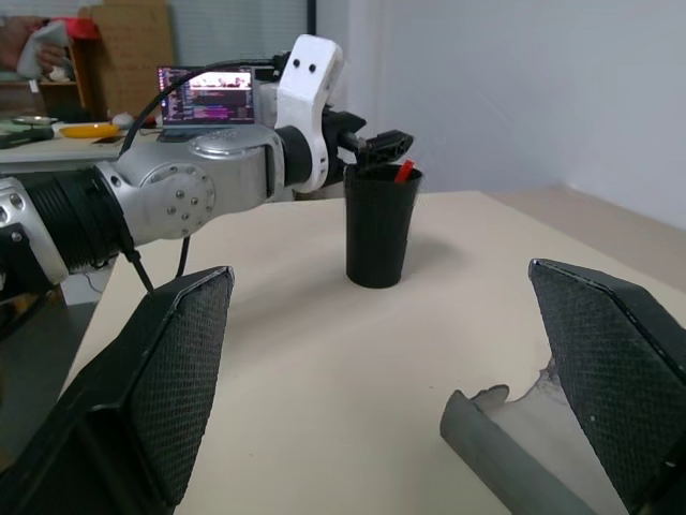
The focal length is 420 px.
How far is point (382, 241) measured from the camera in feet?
1.334

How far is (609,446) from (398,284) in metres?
0.372

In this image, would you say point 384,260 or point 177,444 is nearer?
point 177,444

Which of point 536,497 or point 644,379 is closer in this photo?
point 644,379

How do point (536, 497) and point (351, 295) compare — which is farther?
point (351, 295)

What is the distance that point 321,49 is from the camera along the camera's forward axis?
31.6cm

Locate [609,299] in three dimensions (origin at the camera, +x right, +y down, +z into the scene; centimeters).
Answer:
(4.7, 0.8, 7.2)

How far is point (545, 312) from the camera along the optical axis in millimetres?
95

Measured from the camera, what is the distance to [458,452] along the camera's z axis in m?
0.248

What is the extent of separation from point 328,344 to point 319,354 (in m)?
0.014

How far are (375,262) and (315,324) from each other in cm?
9.0

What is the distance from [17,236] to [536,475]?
29.0 centimetres

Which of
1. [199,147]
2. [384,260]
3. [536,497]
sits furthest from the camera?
[384,260]

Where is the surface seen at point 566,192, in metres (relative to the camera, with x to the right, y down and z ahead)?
(0.413, -0.115, 0.759)

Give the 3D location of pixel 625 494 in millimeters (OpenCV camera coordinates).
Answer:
(46, 38, 67)

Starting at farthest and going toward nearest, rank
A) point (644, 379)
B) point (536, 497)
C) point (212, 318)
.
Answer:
1. point (536, 497)
2. point (212, 318)
3. point (644, 379)

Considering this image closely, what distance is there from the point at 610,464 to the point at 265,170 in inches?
10.99

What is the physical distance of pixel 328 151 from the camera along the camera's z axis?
1.169ft

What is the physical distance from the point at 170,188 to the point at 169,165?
1.4 centimetres

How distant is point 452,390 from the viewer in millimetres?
301

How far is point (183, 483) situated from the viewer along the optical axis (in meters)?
0.070

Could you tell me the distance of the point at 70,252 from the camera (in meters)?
0.236

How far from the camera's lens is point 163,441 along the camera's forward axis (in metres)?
0.064
